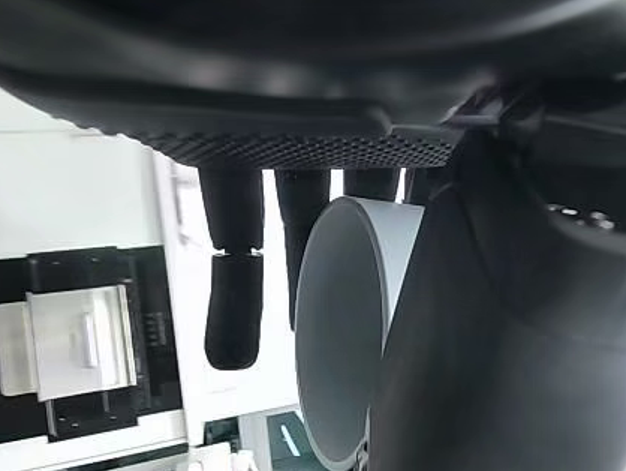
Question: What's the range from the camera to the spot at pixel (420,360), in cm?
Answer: Looks like 6.9 cm.

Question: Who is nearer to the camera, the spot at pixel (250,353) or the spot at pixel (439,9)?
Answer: Should be the spot at pixel (439,9).

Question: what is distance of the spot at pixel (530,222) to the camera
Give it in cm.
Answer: The depth is 5.3 cm.

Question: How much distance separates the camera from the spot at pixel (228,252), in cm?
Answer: Approximately 14.6 cm.

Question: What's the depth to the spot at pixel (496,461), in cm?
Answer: Its depth is about 6.6 cm.

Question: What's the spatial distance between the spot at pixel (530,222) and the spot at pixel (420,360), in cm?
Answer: Straight line: 2.8 cm.

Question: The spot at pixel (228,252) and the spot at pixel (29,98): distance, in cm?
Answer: Best guess: 8.4 cm.

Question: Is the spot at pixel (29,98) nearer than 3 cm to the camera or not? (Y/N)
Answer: N.

